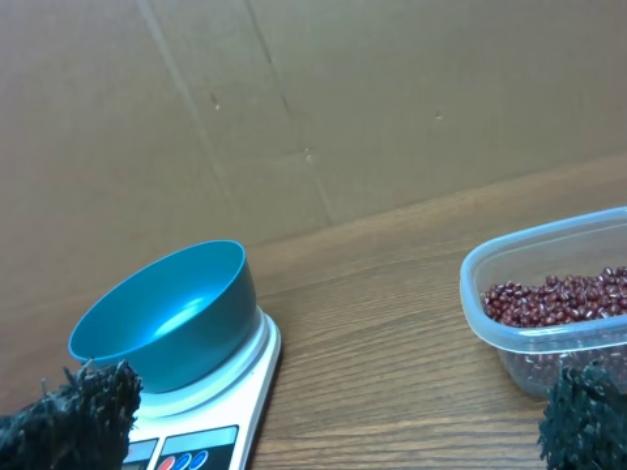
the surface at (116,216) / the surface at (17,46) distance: 274 mm
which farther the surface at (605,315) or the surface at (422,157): the surface at (422,157)
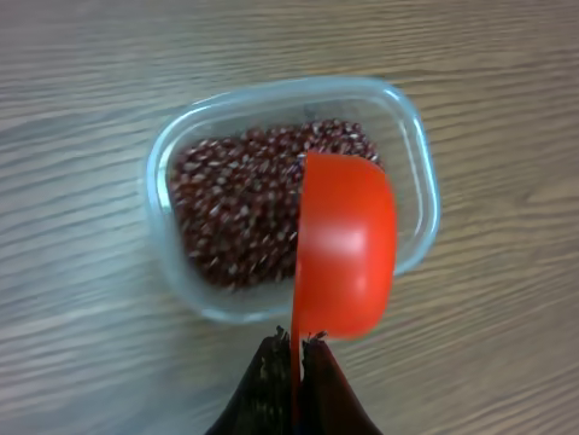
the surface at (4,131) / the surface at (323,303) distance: 241 mm
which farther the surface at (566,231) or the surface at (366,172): the surface at (566,231)
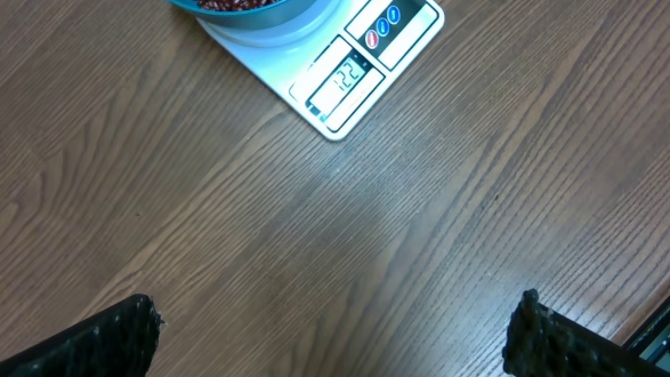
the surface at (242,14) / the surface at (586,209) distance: 325 mm
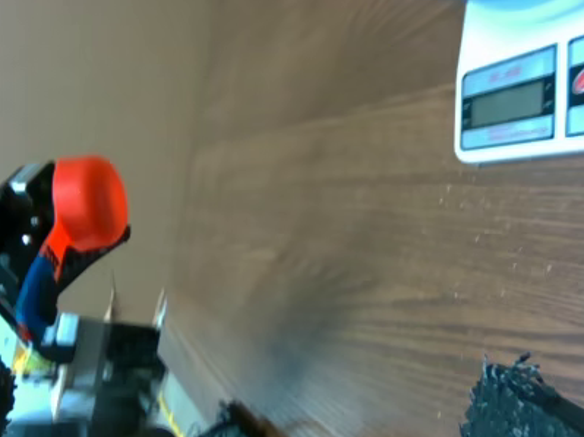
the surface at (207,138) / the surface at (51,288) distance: 646 mm
